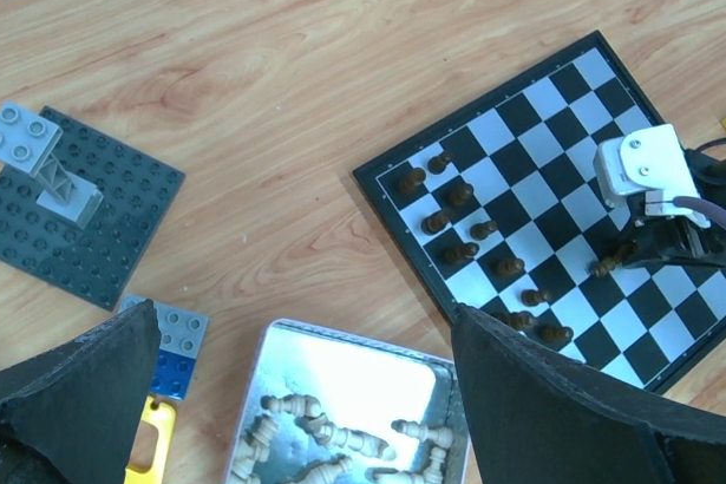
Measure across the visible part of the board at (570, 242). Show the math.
Physical size ≈ 31.3 cm
Edge pixels: (473, 101), (669, 385)
Size in the image = √((669 − 473)² + (385 − 101)²) = 345 px
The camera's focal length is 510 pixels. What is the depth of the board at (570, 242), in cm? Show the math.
Distance from the camera = focal length × physical size / size in the image = 510 × 31.3 / 345 = 46.3 cm
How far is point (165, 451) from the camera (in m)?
0.379
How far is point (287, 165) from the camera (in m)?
0.455
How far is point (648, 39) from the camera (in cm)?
55.9
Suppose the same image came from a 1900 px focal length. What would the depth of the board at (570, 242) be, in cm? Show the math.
Distance from the camera = focal length × physical size / size in the image = 1900 × 31.3 / 345 = 172.4 cm
